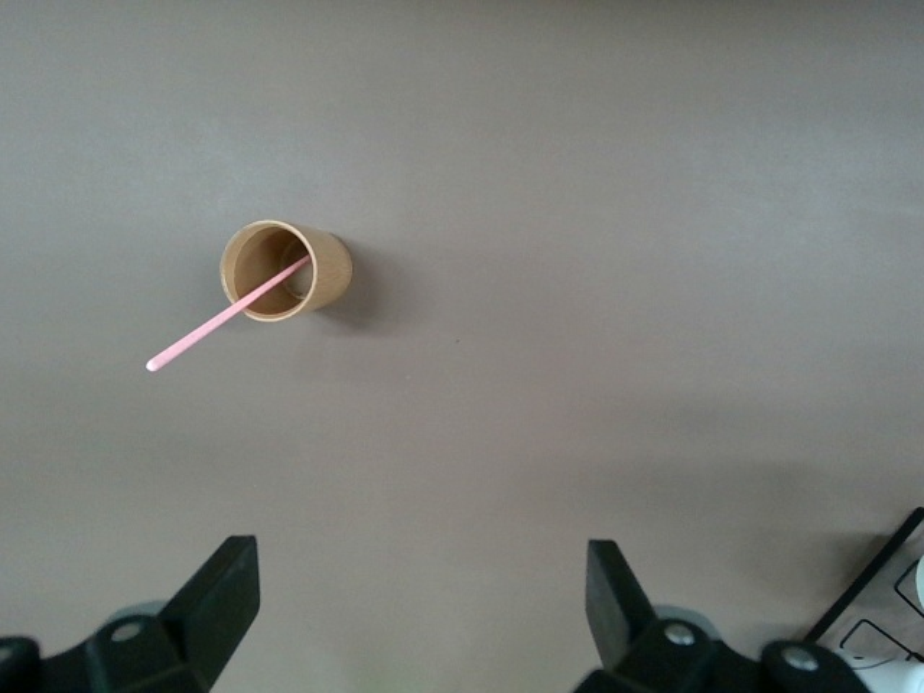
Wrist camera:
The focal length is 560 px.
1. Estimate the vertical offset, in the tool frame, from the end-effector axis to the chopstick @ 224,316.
Nudge it 5.3 centimetres up.
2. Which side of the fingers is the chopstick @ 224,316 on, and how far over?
Roughly 17.5 centimetres left for the chopstick @ 224,316.
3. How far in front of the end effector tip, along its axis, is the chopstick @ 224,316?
Roughly 28.2 centimetres ahead of the tips.
